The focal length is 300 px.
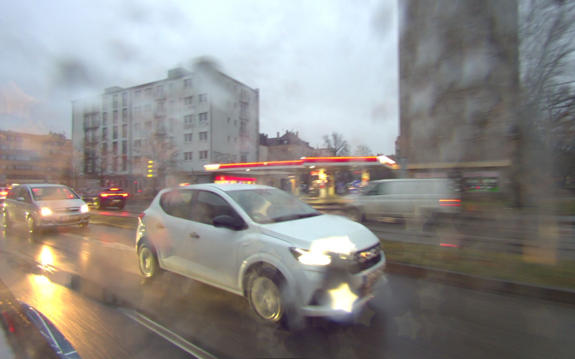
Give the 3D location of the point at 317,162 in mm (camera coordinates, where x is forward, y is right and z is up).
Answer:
(31747, 3668, 1644)

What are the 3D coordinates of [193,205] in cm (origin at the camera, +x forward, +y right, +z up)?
(437, -131, -39)

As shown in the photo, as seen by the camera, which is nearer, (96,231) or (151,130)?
(96,231)

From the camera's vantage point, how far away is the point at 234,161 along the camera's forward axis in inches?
1901

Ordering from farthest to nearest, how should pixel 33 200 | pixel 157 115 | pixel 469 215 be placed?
1. pixel 157 115
2. pixel 469 215
3. pixel 33 200

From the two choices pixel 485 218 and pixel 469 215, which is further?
pixel 485 218

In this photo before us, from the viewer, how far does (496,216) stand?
15317 mm

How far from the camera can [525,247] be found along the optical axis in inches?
689

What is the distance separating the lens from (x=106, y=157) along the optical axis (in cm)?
4670

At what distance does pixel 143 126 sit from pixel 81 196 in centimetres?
4394

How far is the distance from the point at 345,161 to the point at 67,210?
25251mm

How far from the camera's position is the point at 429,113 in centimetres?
3799

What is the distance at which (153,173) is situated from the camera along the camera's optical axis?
38569 millimetres

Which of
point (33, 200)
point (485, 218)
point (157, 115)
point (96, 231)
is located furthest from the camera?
point (157, 115)

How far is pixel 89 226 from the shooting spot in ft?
35.2

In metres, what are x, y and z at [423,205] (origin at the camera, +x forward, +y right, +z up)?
(12.51, 5.88, -1.09)

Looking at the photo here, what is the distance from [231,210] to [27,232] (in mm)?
8951

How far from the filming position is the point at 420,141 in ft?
126

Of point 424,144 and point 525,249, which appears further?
point 424,144

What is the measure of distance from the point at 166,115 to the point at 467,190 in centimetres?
4561

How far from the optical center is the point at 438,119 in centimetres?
3745

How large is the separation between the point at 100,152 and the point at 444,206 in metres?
60.0

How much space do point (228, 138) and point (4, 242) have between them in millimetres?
39944
